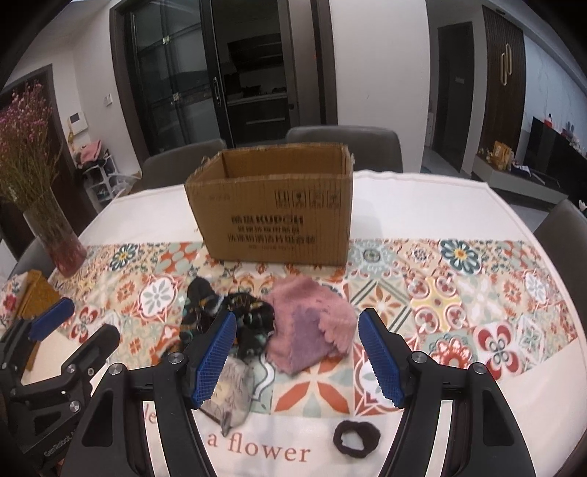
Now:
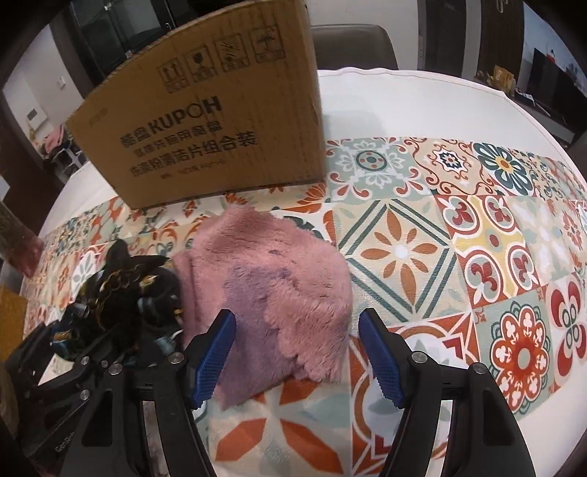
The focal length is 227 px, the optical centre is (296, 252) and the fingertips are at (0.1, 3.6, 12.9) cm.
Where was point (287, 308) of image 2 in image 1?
[330, 322]
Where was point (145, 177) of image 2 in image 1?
[237, 243]
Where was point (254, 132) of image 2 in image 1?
[315, 238]
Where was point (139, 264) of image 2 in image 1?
[247, 296]
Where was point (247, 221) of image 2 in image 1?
[306, 284]
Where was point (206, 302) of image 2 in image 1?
[280, 321]
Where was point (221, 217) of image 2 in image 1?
[290, 279]
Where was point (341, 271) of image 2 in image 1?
[352, 312]
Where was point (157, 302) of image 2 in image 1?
[263, 316]
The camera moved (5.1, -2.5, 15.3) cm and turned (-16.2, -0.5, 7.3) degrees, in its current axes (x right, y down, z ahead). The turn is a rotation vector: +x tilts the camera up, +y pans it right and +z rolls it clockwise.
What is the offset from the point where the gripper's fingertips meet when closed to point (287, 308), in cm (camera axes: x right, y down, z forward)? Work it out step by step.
Same point in image 1: (330, 322)
Lens distortion: too large to triangulate
Depth by eye ~ 10.8 cm
Right of the camera = (x - centre x) * depth / focal length = (287 - 296) * 10.8 / 227 = -0.4 cm
Down from the camera = (y - centre y) * depth / focal length = (308 - 252) * 10.8 / 227 = 2.7 cm
From the fingertips = (right, down, depth) - fingertips = (-0.4, 2.7, 10.8) - (0.1, 3.6, 12.9) = (-0.5, -0.9, -2.1) cm
If I closed now, would that point be between the fingertips? maybe
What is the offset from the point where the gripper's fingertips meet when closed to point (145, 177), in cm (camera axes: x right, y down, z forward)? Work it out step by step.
Same point in image 1: (237, 243)
Lens distortion: too large to triangulate
Depth by eye ~ 17.6 cm
Right of the camera ~ -14.8 cm
Down from the camera ~ -7.4 cm
From the fingertips = (right, down, depth) - fingertips = (-14.8, -7.4, 17.6) - (0.1, 3.6, 12.9) = (-14.9, -11.0, 4.7) cm
If I closed now, would that point be between the fingertips? no
